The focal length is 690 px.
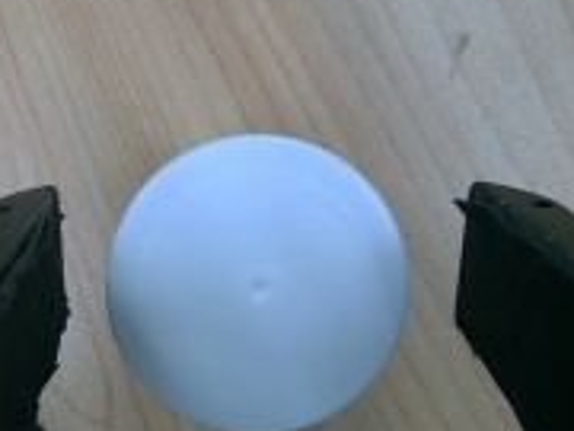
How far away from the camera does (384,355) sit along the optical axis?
0.303 ft

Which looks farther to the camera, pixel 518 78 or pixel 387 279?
pixel 518 78

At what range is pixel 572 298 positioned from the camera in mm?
79

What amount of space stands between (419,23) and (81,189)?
0.077 metres

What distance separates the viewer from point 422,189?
148 millimetres

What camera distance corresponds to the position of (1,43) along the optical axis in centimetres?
13.3

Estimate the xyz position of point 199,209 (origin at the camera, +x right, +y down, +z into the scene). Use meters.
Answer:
(-0.011, -0.001, 0.087)

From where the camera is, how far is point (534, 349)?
3.40 inches

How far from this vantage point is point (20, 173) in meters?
0.136

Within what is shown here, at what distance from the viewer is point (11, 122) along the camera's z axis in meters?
0.135

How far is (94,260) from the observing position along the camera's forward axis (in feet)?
0.459

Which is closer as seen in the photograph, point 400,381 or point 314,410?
point 314,410

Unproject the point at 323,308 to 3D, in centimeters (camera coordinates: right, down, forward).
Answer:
(0.4, 1.2, 9.0)

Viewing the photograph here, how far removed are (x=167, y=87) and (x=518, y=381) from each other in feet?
0.279

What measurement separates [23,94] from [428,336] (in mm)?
98

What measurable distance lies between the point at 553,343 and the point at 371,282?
2.2 cm

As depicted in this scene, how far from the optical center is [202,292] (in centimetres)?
8.8

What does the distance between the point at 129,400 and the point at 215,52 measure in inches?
2.93

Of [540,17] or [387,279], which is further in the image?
[540,17]

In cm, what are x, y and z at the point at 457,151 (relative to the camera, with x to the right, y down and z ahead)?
(3.5, -1.3, 14.9)

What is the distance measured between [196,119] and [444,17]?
55 mm
